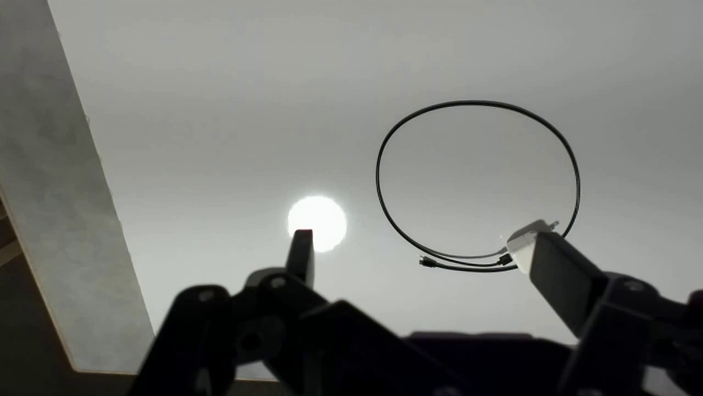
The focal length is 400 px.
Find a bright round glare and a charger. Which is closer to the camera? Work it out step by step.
Bright round glare: pixel (324, 216), depth ≈ 56.6 cm
Charger: pixel (472, 103), depth ≈ 48.3 cm
Compare the depths: 48.3 < 56.6
Closer: charger
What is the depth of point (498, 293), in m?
0.61
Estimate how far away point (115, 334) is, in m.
0.70
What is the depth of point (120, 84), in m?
0.49
